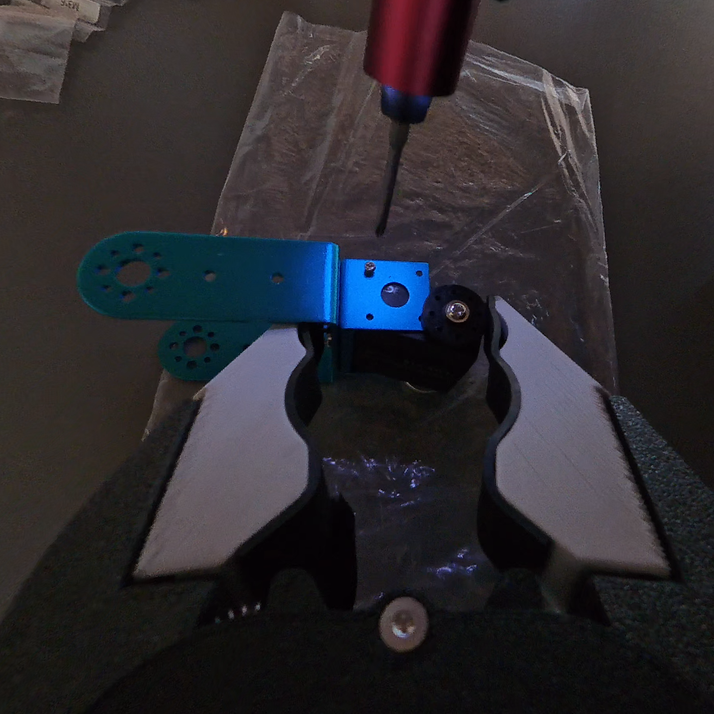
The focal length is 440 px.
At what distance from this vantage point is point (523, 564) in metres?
0.069

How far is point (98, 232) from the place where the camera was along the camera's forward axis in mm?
190

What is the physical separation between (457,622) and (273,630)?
21 millimetres

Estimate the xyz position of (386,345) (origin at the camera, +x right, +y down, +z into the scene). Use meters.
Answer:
(0.010, -0.004, 0.131)

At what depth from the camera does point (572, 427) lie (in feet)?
0.263

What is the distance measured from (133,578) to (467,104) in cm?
24.2

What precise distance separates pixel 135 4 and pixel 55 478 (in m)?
0.235

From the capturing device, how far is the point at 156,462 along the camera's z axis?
0.271 feet

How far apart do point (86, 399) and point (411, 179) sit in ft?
0.521

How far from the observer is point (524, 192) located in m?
0.202

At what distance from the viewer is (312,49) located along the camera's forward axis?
0.229 metres

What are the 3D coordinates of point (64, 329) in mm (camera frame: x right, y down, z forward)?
(-104, -11, 176)

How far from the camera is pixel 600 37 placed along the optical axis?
0.794 feet

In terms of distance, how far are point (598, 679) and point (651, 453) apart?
4.3cm

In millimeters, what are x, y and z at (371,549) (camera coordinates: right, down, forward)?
(7, 64, 150)

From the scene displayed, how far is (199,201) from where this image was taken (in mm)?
196

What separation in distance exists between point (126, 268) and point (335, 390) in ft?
0.316

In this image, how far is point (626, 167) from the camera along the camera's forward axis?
8.21 inches
